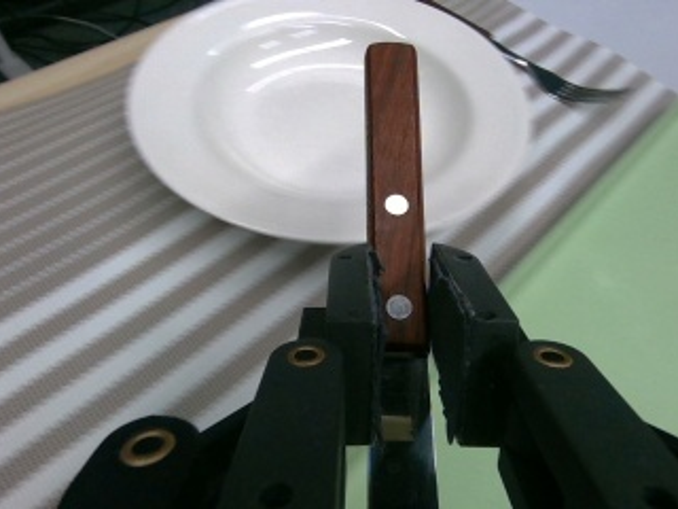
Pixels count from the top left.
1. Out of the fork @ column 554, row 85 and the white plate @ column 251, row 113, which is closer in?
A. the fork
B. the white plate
B. the white plate
